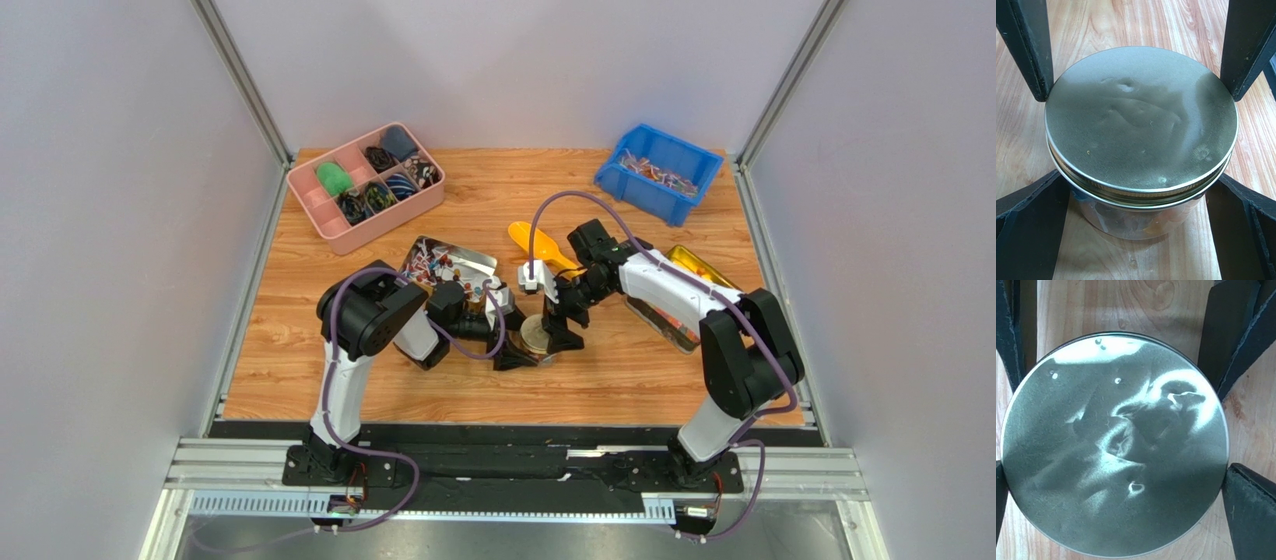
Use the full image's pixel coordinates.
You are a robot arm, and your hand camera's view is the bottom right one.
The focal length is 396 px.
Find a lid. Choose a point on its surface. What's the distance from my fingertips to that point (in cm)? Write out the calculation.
Where the fingertips would meet: pixel (1112, 474), depth ≈ 14.9 cm
Lid: pixel (1115, 444), depth ≈ 13.9 cm
Ahead = object depth - fingertip depth = 13.9 - 14.9 = -1.0 cm
Right of the fingertips ≈ 0.1 cm
Down from the fingertips ≈ -1.2 cm
Total distance = sqrt(ahead^2 + right^2 + down^2) = sqrt((-1.0)^2 + 0.1^2 + (-1.2)^2) = 1.6 cm
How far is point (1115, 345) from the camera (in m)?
0.135
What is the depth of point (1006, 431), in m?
0.138
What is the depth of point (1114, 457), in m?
0.139
